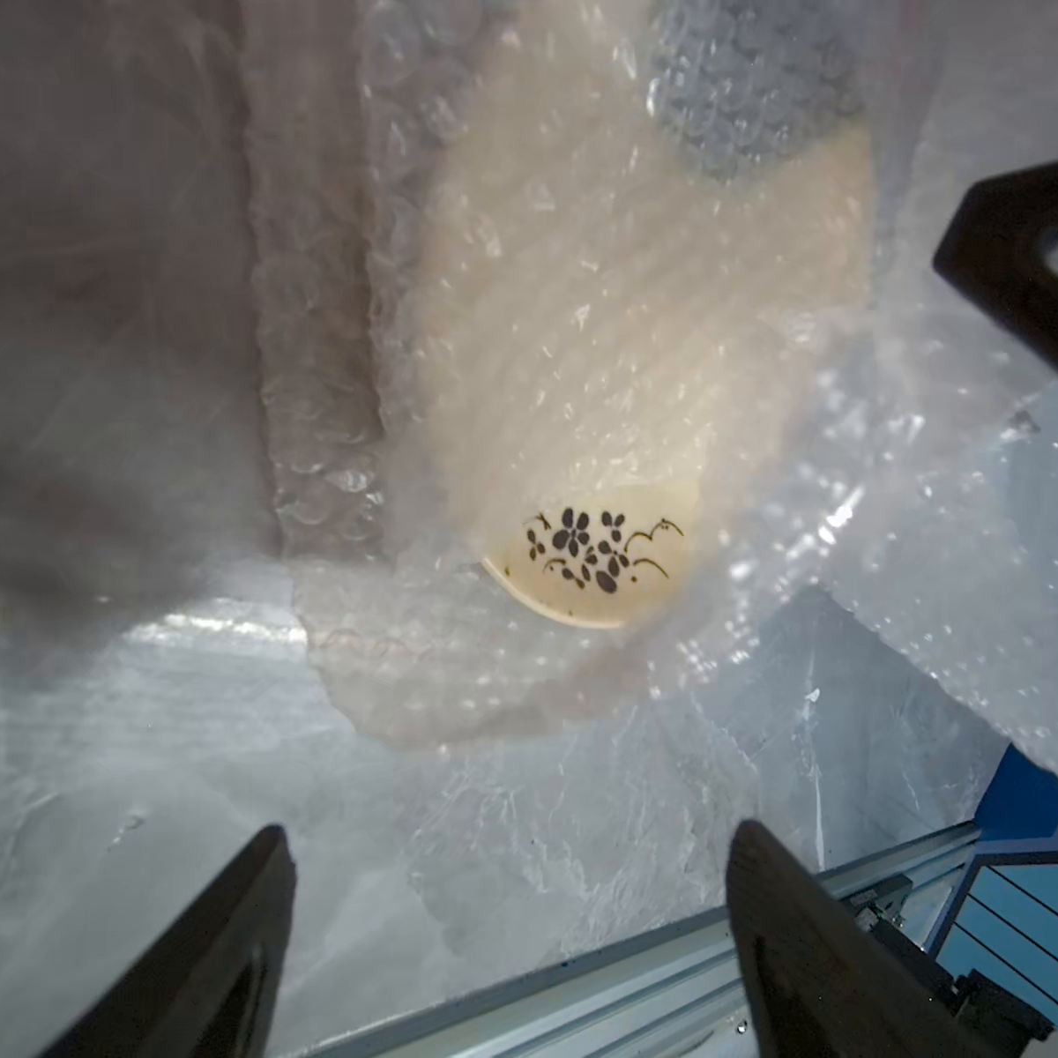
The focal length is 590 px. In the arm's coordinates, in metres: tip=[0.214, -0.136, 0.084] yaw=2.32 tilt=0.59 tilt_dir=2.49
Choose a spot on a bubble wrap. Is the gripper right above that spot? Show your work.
Bubble wrap: at (684, 130)
Going straight down, the gripper lands at: (364, 648)
Gap right in the image ~ 0.091 m
Gap up in the image ~ 0.113 m
Image right, in the arm's axes = (cos(yaw), sin(yaw)) = (cos(2.32), sin(2.32)) = (-0.681, 0.732)
Image up, in the arm's axes = (-sin(yaw), cos(yaw)) = (-0.732, -0.681)
Move = gap right * image right + gap up * image up = 0.091 * (-0.681, 0.732) + 0.113 * (-0.732, -0.681) = (-0.145, -0.010) m
Target = tip + move = (0.214, -0.136) + (-0.145, -0.010) = (0.069, -0.146) m
Distance to move = sqrt((-0.145)**2 + (-0.010)**2) = 0.145 m
Lined up (within 0.02 m)? 0.145 >= 0.02, so no
